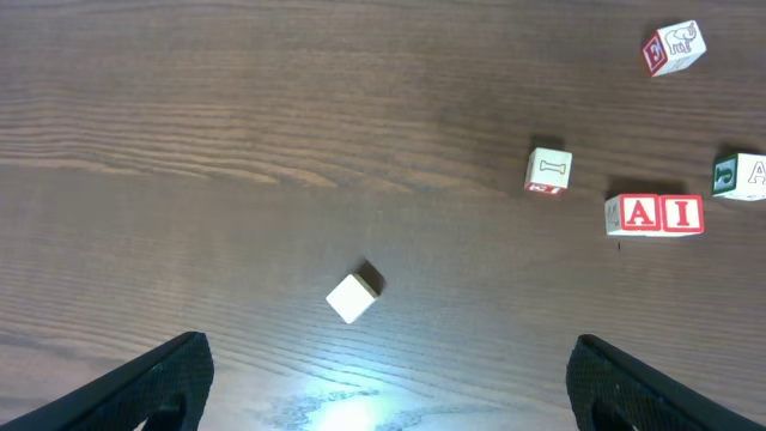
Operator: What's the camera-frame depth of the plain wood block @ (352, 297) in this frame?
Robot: 32.8 centimetres.
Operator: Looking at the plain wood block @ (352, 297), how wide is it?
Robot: 3.4 centimetres.
